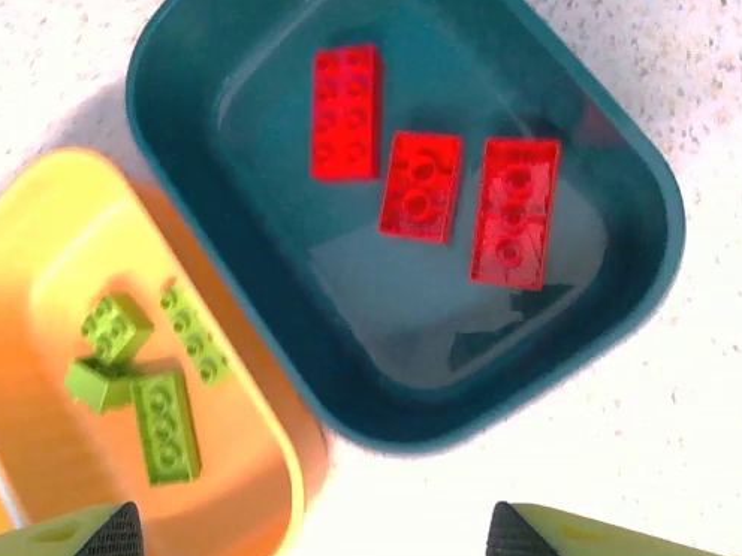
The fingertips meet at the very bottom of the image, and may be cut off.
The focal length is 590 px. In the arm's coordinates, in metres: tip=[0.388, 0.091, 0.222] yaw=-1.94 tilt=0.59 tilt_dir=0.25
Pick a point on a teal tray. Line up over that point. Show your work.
Teal tray: pixel (186, 117)
Going straight down, the gripper lands at: (465, 392)
Error right in the picture ≈ -0.147 m
Error up in the picture ≈ 0.148 m
Picture right, in the arm's axes = (cos(yaw), sin(yaw)) = (cos(-1.94), sin(-1.94)) = (-0.361, -0.933)
Picture up, in the arm's axes = (-sin(yaw), cos(yaw)) = (0.933, -0.361)
Move = error right × picture right + error up × picture up = -0.147 × (-0.361, -0.933) + 0.148 × (0.933, -0.361) = (0.191, 0.084) m
New position = tip + move = (0.388, 0.091) + (0.191, 0.084) = (0.579, 0.175) m
Length of the move = √(0.191² + 0.084²) = 0.209 m
Lined up to begin with (within 0.02 m)? 0.209 ≥ 0.02, so no
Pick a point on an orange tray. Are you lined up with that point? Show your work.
Orange tray: pixel (36, 281)
Going straight down, the gripper lands at: (465, 392)
Error right in the picture ≈ -0.275 m
Error up in the picture ≈ 0.062 m
Picture right, in the arm's axes = (cos(yaw), sin(yaw)) = (cos(-1.94), sin(-1.94)) = (-0.361, -0.933)
Picture up, in the arm's axes = (-sin(yaw), cos(yaw)) = (0.933, -0.361)
Move = error right × picture right + error up × picture up = -0.275 × (-0.361, -0.933) + 0.062 × (0.933, -0.361) = (0.157, 0.234) m
New position = tip + move = (0.388, 0.091) + (0.157, 0.234) = (0.545, 0.325) m
Length of the move = √(0.157² + 0.234²) = 0.282 m
Lined up (within 0.02 m)? 0.282 ≥ 0.02, so no
